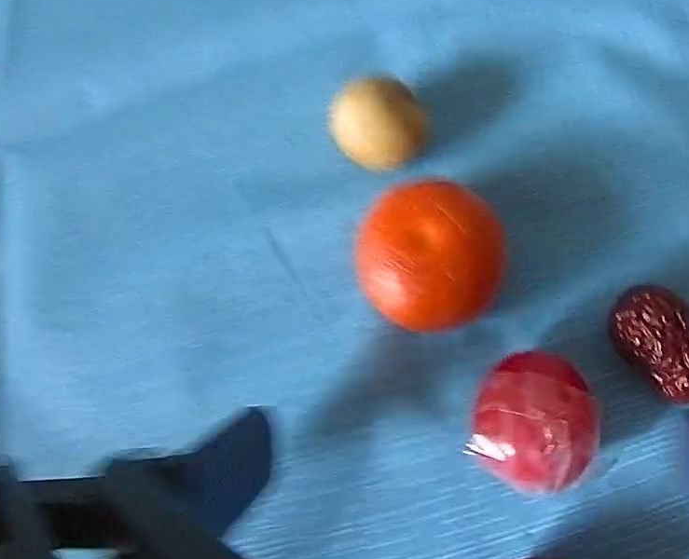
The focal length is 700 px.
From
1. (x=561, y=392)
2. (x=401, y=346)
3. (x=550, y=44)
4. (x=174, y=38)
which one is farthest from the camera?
(x=174, y=38)

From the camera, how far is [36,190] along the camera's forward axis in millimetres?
208

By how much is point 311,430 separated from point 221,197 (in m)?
0.070

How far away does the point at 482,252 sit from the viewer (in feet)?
0.510

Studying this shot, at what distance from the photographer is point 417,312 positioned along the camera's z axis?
15.8 cm

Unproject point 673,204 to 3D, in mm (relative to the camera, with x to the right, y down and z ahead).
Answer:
(88, -20, 171)

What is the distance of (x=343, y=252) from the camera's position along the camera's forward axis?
18.3cm

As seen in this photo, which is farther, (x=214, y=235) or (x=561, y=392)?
(x=214, y=235)

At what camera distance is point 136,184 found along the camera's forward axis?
0.660 feet

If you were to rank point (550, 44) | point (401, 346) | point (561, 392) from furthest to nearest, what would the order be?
point (550, 44), point (401, 346), point (561, 392)

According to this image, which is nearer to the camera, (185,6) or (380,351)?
(380,351)

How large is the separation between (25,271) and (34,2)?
0.373ft

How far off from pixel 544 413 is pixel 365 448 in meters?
0.046

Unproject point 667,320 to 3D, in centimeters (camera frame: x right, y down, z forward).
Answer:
(7.5, 1.0, 14.9)

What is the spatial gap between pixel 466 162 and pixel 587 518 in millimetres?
99

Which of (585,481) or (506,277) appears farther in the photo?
(506,277)

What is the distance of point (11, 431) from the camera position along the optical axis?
182mm

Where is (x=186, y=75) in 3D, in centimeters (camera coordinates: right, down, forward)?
(-5.2, -6.3, 21.2)

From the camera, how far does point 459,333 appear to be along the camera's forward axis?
0.559 feet

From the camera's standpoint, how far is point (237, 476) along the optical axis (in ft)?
0.419

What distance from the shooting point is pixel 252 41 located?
0.695ft

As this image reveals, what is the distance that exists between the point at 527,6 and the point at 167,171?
0.398ft

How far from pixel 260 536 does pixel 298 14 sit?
0.155 meters
